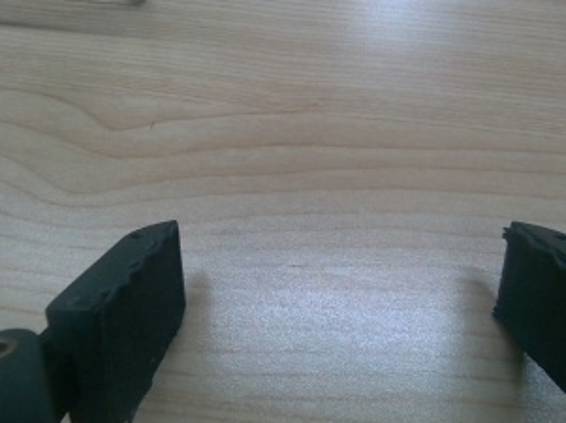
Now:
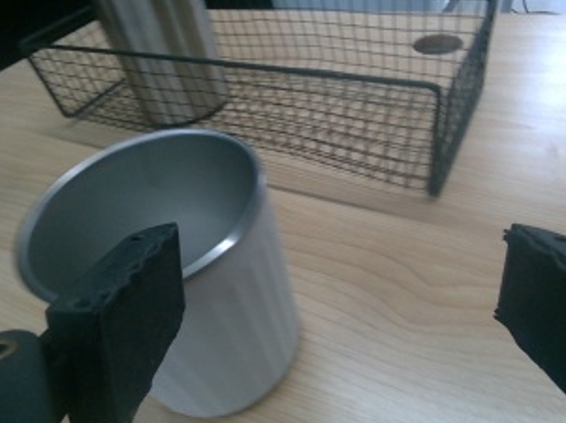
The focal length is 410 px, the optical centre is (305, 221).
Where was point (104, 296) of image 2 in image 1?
on the gripper
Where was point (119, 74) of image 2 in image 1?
out of view
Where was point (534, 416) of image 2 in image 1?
[251, 301]
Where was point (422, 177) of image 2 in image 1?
out of view
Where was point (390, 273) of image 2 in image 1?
[49, 121]
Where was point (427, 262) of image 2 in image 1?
[115, 95]
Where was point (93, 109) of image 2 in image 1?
out of view
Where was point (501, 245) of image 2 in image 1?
[232, 54]
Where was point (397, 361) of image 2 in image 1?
[37, 264]
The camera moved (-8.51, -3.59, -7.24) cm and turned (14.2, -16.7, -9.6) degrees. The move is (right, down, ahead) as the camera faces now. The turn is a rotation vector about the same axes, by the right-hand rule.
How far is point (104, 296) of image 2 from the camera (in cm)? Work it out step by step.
In image 1: it moves with the camera, so can't triangulate
Depth by eye ≈ 6.3 cm
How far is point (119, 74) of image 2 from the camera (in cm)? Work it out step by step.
In image 1: out of view, so can't triangulate
Depth by eye ≈ 48.0 cm
